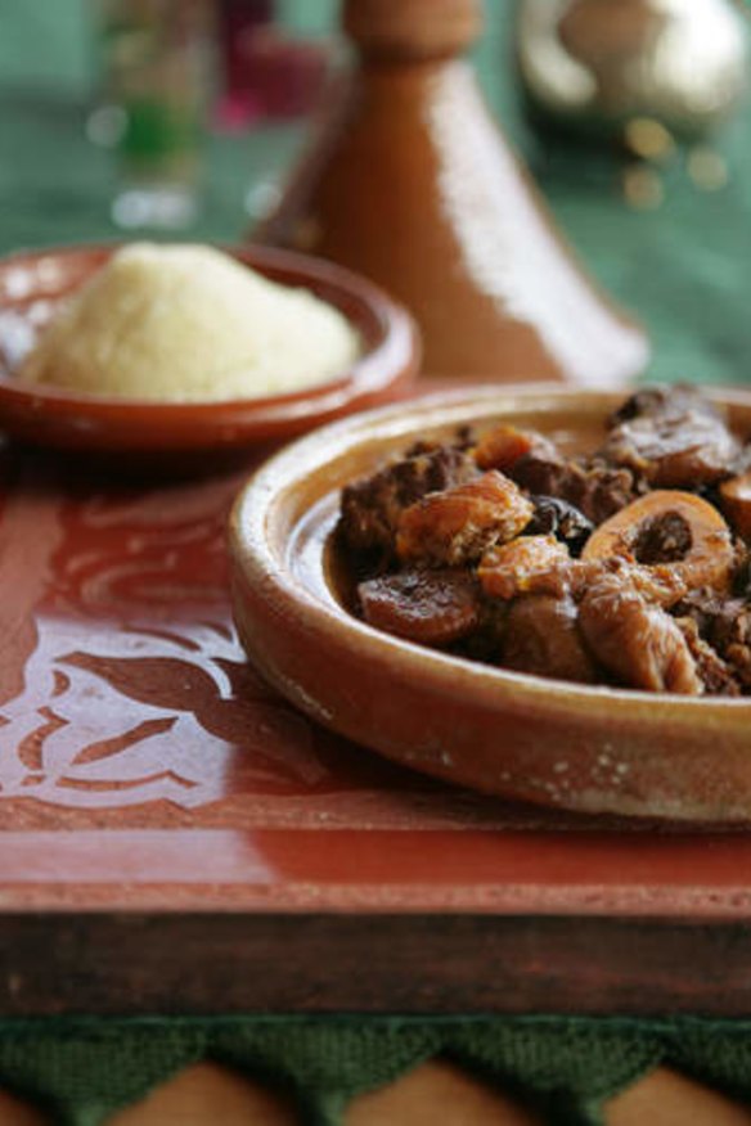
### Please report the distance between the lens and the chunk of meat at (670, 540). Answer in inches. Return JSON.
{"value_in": 33.2}

